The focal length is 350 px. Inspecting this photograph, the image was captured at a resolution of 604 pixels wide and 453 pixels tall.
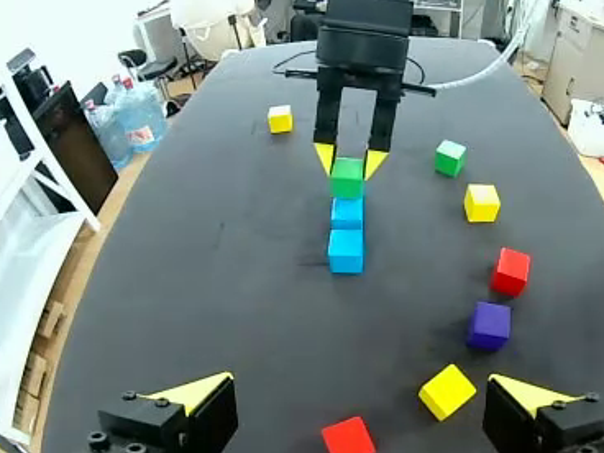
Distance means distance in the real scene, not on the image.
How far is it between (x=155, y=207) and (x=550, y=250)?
49.8 cm

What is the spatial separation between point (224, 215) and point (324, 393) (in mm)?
242

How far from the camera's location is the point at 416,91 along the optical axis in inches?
11.13

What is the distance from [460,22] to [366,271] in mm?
2836

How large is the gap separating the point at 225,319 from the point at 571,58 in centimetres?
220.7

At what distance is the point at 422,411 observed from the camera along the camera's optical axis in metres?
0.232

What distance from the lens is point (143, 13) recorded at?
2278 mm

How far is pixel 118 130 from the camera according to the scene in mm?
1909

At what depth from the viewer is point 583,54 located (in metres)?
1.265

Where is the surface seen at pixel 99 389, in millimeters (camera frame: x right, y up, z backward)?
(-220, -160, -287)

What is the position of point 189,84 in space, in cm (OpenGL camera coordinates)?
(-94.3, 114.9, -254.9)

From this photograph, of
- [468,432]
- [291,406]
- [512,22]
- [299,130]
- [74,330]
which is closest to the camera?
[468,432]

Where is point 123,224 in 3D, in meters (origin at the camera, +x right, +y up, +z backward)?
(-0.254, 0.008, -0.445)

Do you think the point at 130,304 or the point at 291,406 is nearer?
the point at 291,406

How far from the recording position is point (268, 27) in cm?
265.7

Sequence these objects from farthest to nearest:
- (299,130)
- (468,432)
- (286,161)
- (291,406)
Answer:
(299,130)
(286,161)
(291,406)
(468,432)

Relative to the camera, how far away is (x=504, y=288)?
27.8 cm

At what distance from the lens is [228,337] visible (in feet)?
1.008

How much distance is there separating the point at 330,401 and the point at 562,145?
490mm

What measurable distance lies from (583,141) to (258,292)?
198.8cm

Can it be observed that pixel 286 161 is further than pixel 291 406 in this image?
Yes

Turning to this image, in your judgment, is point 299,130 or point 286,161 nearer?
point 286,161

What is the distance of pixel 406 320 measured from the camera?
0.287 meters
